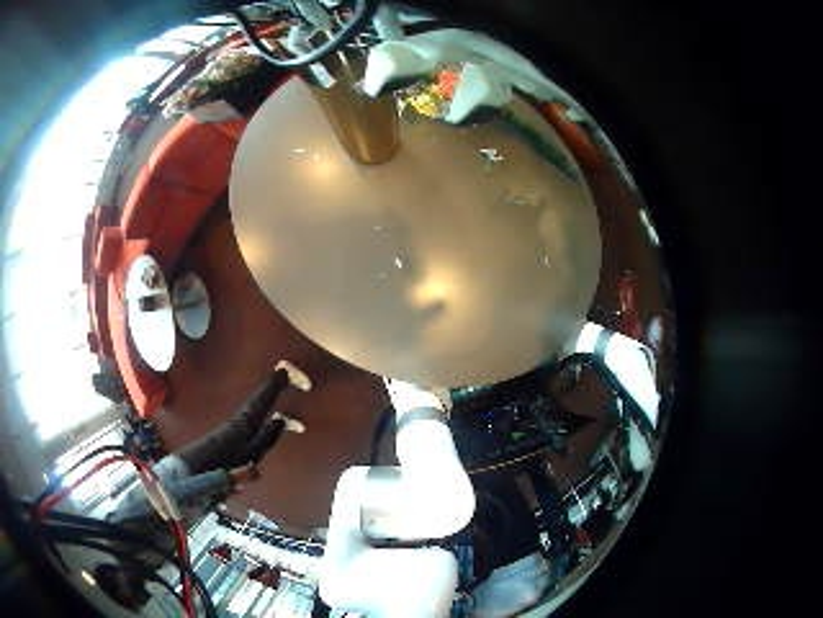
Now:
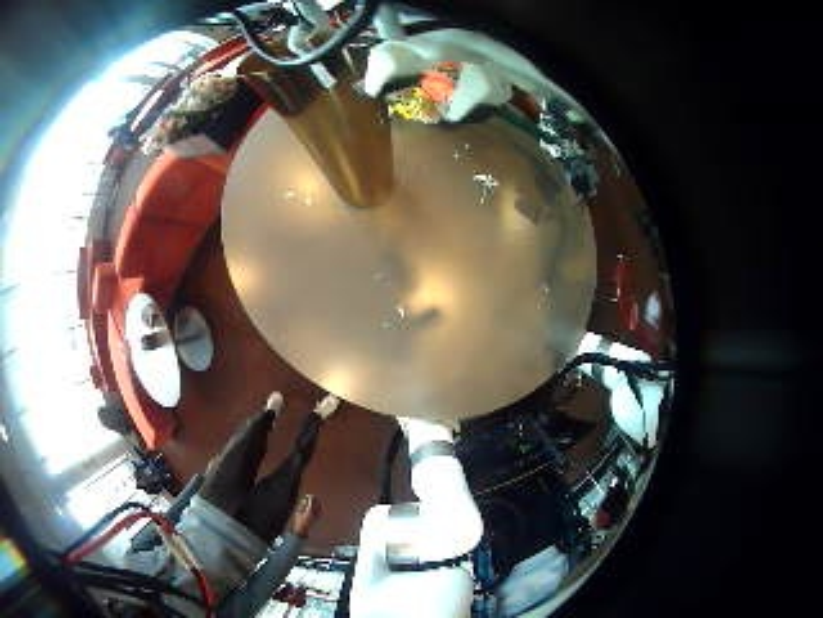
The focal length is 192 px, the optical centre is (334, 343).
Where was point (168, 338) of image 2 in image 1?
[167, 302]
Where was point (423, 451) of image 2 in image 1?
[409, 416]
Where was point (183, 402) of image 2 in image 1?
[177, 368]
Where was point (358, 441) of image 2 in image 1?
[347, 423]
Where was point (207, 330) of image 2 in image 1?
[206, 299]
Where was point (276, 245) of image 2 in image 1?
[283, 196]
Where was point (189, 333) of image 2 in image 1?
[188, 300]
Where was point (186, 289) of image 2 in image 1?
[190, 255]
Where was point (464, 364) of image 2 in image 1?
[462, 329]
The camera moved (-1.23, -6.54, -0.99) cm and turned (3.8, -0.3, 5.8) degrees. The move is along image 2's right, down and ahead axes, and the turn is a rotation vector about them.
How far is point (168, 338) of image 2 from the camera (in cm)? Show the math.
Same point in image 1: (167, 302)
Lens distortion: too large to triangulate
Depth by eye ≈ 96.5 cm
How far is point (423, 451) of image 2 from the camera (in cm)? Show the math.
Same point in image 1: (409, 416)
Lens distortion: too large to triangulate
Depth by eye ≈ 29.7 cm
